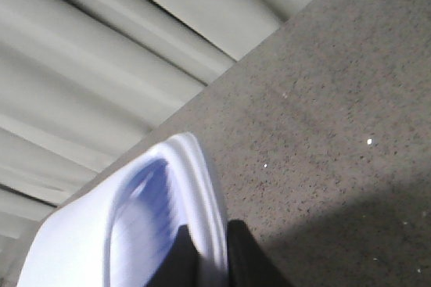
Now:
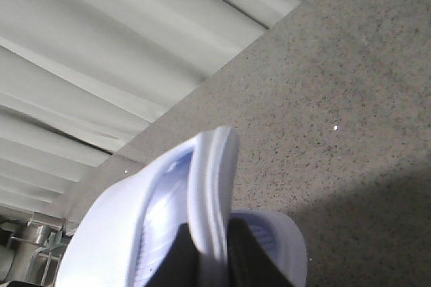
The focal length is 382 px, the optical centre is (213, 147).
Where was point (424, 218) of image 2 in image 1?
[335, 234]
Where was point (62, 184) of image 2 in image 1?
[0, 243]
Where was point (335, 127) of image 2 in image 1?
[265, 166]
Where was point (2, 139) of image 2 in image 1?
out of view
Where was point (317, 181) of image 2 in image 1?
[252, 212]
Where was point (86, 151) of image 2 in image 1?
[29, 204]
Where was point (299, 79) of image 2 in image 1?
[235, 127]
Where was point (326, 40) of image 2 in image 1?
[255, 94]
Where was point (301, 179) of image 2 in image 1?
[239, 212]
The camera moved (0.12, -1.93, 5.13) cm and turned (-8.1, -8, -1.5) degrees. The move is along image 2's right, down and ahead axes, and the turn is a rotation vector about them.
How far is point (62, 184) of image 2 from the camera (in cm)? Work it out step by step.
Same point in image 1: (0, 243)
Lens distortion: small
Corrected for the turn = (0, 243) rotated by (8.1, 8, 1.5) degrees = (68, 179)
Parallax in x = 68 - 62 = 6 px, too small to triangulate
Estimated depth: about 123.4 cm
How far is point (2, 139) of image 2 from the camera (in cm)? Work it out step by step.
Same point in image 1: out of view, so can't triangulate
Estimated depth: about 101.3 cm
